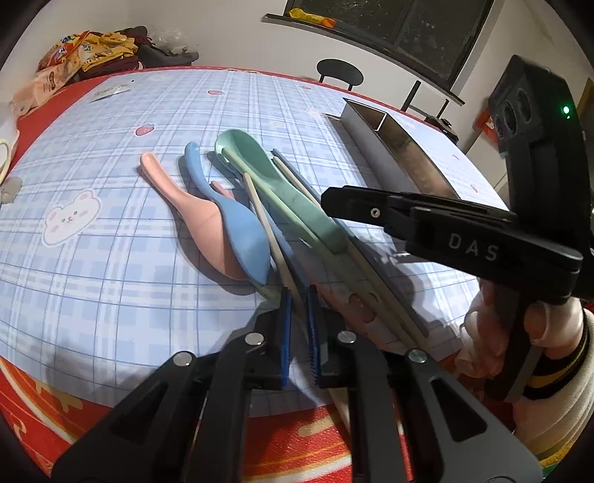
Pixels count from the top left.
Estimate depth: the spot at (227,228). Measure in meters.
0.125 m
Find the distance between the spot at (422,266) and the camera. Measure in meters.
0.190 m
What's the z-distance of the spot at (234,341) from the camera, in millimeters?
76 mm
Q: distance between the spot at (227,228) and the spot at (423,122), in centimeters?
78.5 cm
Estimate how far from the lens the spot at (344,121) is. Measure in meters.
0.333 m
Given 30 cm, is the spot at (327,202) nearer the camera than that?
yep
